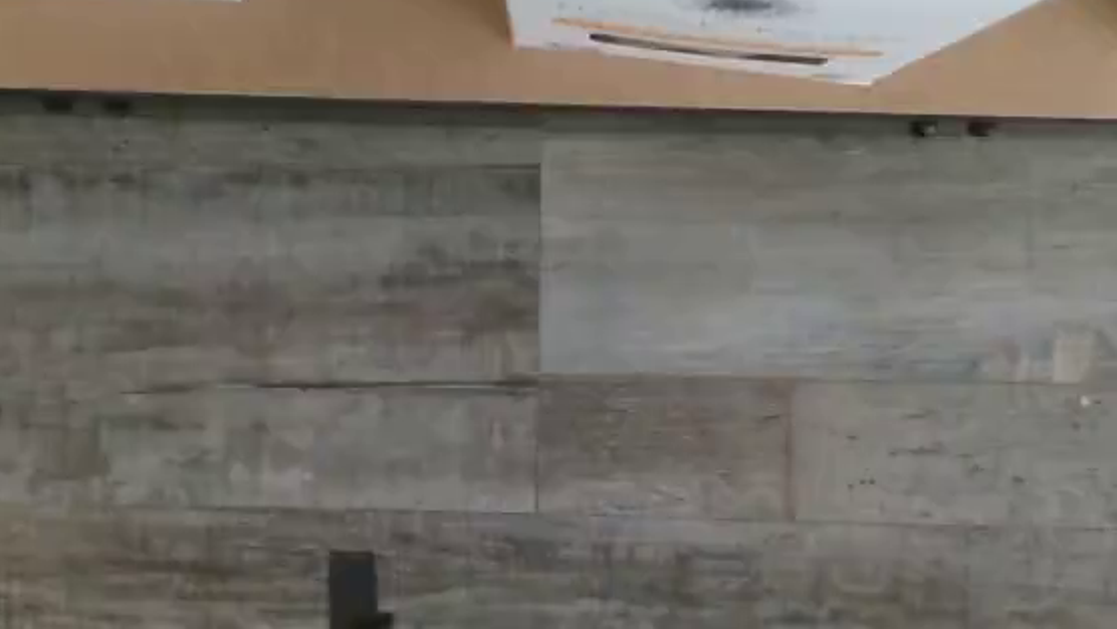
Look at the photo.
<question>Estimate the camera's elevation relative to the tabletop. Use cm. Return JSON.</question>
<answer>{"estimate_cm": 40.6}</answer>
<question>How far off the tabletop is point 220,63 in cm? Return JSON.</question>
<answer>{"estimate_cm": 0.0}</answer>
